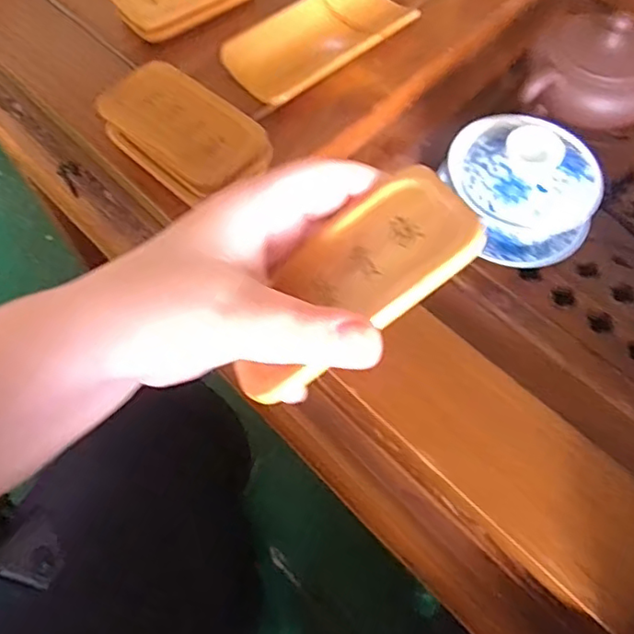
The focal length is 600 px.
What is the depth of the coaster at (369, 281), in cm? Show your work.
Endpoints: (234, 373), (463, 202)
Real size ≈ 11.1 cm
Apparent size = √((463 - 234)² + (373 - 202)²) = 286 px
Distance from the camera = focal length · real size / apparent size = 600 · 11.1 / 286 = 23.3 cm
